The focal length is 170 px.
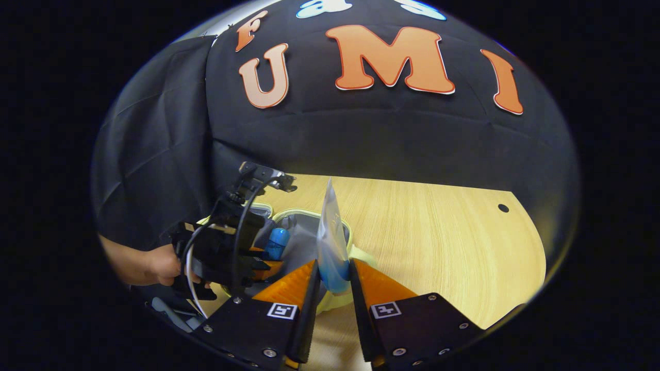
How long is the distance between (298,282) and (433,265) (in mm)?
316

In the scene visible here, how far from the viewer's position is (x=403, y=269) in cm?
28.5

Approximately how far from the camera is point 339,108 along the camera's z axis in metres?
0.460

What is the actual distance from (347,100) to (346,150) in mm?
199

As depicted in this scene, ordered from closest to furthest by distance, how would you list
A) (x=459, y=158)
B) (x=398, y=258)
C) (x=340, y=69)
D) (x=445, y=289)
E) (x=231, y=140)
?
(x=445, y=289) → (x=398, y=258) → (x=340, y=69) → (x=459, y=158) → (x=231, y=140)

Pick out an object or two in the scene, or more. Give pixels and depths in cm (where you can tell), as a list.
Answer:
- blue bottle [278,242]
- wooden table [438,232]: 35.3 cm
- white-and-blue tube [330,242]

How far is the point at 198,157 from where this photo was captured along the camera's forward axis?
67.5 centimetres

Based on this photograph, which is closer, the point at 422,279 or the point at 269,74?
the point at 422,279

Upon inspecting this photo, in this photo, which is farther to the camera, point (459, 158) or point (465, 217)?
point (459, 158)

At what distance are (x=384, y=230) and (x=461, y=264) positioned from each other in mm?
228

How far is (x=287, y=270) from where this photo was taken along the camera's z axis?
1.028ft

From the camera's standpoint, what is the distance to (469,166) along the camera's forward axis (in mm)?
413

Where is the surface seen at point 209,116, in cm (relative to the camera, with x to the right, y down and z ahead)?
(-69.9, -48.5, 65.4)

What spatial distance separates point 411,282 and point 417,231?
6.37 inches

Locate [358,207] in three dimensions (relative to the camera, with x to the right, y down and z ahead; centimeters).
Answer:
(8.0, 5.7, 49.6)

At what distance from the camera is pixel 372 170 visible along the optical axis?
57.9 centimetres

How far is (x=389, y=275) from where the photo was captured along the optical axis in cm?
27.7

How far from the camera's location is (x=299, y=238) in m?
0.402
